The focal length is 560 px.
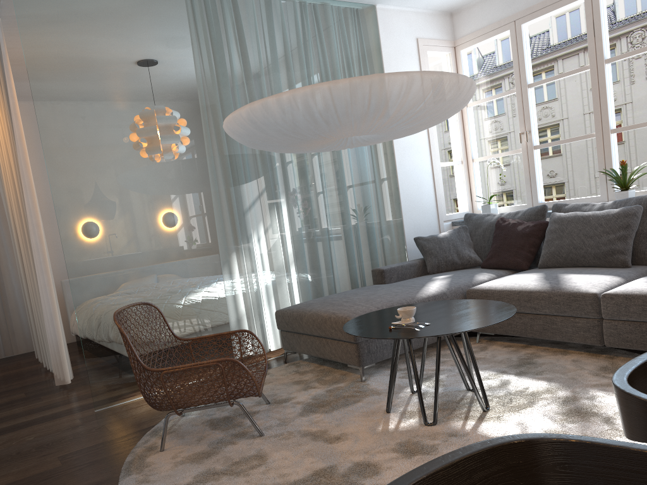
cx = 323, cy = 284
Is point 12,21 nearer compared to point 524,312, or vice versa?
point 524,312

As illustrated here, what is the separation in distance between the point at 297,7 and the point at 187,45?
104cm

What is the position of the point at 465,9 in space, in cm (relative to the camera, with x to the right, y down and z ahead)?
(133, -259, 526)

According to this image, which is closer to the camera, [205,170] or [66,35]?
[66,35]

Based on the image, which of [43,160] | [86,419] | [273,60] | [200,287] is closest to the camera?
[86,419]

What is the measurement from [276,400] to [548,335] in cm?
169

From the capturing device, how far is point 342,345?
3508mm

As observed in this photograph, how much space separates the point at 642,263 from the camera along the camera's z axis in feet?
11.9

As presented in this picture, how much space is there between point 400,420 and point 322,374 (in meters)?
1.08

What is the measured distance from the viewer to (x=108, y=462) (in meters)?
2.74

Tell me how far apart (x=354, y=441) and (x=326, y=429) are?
0.22 meters

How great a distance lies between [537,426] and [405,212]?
3.00 meters

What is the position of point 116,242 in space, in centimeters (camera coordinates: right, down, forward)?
(-137, -28, 369)

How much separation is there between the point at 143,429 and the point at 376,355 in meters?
1.43

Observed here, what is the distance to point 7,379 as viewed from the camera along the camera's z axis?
5017 millimetres

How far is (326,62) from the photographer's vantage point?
4596 mm

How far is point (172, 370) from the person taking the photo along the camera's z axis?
8.55ft

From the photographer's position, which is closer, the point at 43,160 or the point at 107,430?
the point at 107,430

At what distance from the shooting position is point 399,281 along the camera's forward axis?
460 centimetres

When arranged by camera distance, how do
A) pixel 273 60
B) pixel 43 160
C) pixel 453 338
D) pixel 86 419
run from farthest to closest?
pixel 43 160, pixel 273 60, pixel 86 419, pixel 453 338

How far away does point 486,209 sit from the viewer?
5.18 metres

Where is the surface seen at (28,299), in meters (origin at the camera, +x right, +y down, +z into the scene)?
(-2.77, 0.14, 5.24)

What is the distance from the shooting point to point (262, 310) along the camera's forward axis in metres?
4.31
